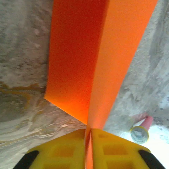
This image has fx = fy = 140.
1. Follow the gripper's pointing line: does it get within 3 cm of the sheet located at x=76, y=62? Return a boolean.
False
